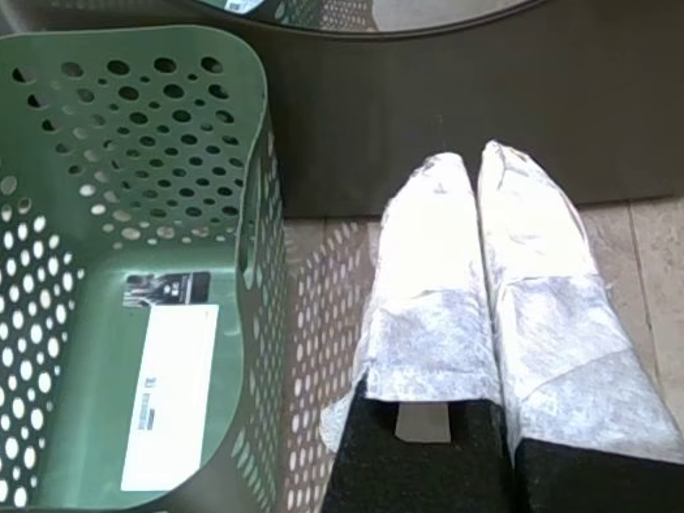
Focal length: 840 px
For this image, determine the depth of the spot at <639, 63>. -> Roughly 69.9 cm
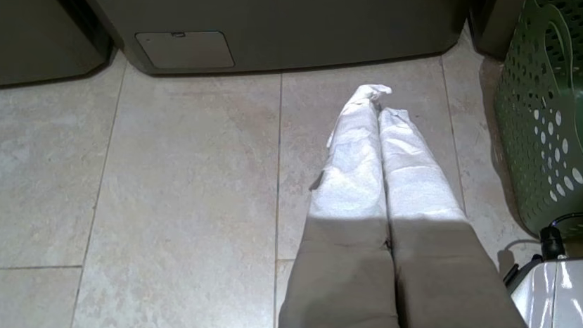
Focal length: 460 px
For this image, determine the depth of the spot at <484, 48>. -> Roughly 89.3 cm
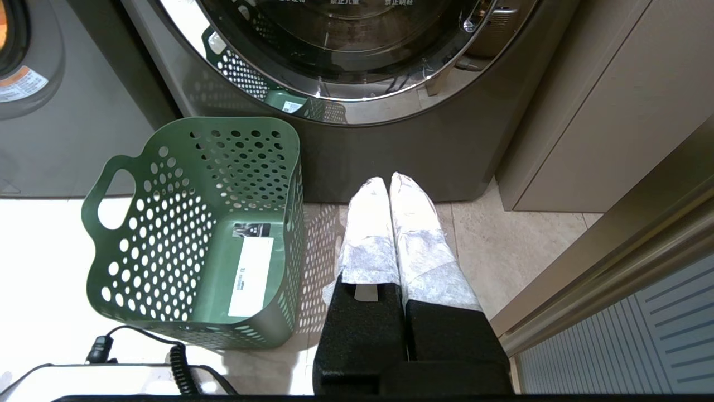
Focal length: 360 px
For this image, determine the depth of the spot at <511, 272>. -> Roughly 82.2 cm
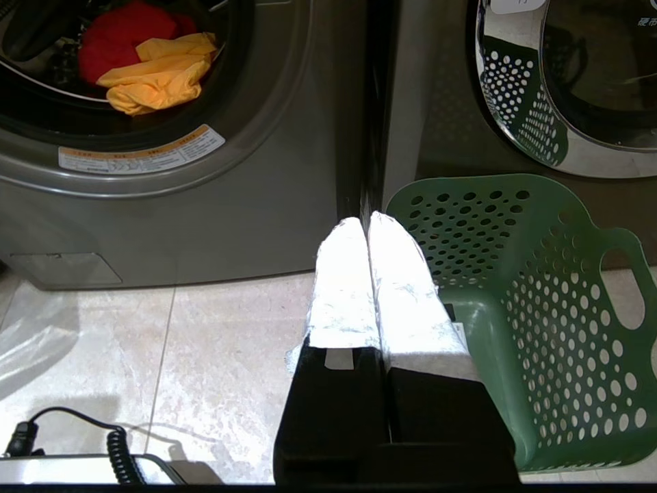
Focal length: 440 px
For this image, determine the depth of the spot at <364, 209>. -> Roughly 77.6 cm
